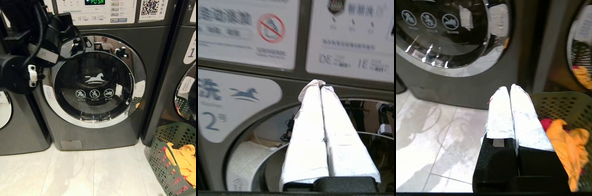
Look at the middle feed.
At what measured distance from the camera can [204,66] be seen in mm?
265

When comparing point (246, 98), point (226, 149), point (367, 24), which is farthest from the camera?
point (226, 149)

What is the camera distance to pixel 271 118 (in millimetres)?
309

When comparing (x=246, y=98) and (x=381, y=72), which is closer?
(x=381, y=72)

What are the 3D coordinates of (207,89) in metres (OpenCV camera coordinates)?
(-0.140, -0.014, 0.286)

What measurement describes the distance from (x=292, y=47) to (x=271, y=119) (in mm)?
135

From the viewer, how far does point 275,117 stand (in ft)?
1.01

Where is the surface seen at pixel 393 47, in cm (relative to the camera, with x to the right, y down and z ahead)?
(12.4, -6.4, 21.8)

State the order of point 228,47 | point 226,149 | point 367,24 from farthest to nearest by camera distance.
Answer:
1. point 226,149
2. point 228,47
3. point 367,24

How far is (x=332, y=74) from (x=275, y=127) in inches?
5.65

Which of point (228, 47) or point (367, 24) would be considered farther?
point (228, 47)

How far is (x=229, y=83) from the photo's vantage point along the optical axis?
0.28 m

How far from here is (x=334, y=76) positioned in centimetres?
25.0

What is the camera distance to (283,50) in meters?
0.24

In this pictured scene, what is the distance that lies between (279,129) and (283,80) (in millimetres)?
102

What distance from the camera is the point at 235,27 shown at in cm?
22.9

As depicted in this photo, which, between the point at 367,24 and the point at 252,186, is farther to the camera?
the point at 252,186

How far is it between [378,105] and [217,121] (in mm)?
277

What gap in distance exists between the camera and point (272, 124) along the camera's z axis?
317mm

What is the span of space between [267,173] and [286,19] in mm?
332

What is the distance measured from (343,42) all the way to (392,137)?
0.666 feet

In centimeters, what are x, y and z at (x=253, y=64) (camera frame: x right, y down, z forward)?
(-6.0, -4.7, 25.5)

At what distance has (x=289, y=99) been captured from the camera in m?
0.28
